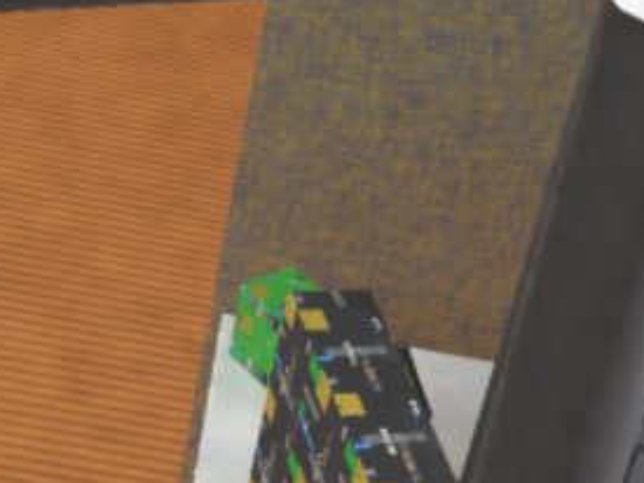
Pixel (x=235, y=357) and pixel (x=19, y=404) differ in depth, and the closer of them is pixel (x=235, y=357).
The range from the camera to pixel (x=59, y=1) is 0.9 m.
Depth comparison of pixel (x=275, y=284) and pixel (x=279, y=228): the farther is pixel (x=279, y=228).
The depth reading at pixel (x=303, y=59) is 1.8 m.
